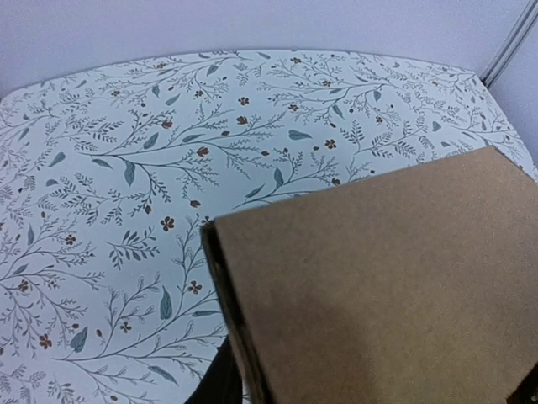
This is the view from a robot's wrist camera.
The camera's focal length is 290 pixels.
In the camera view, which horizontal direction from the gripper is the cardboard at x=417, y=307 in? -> right
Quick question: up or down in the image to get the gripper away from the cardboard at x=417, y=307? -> down
